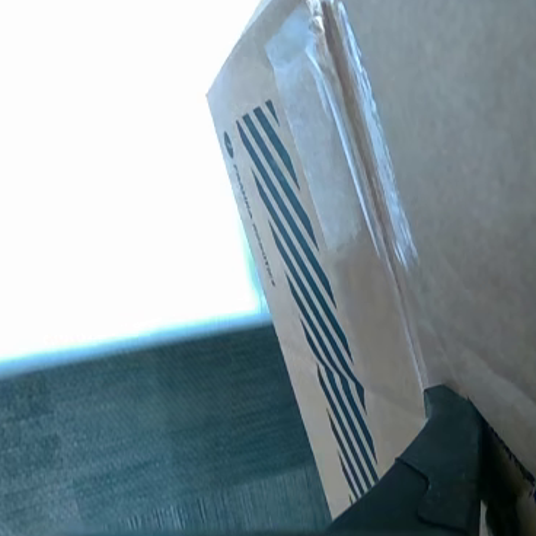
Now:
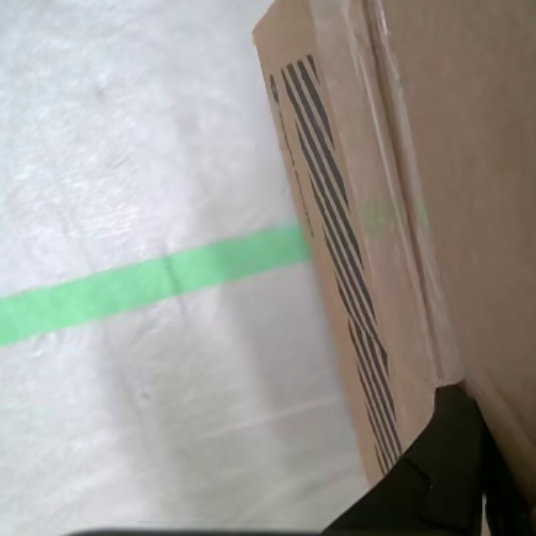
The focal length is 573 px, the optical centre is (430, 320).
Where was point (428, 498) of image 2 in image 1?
on the gripper
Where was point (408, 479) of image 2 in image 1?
on the gripper
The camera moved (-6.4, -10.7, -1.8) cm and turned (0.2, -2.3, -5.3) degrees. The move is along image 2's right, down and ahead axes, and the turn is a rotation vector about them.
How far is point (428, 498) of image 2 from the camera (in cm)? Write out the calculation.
Match in image 1: it moves with the camera, so can't triangulate
Depth ≈ 6.2 cm
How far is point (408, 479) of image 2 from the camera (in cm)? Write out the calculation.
Match in image 1: it moves with the camera, so can't triangulate
Depth ≈ 6.7 cm
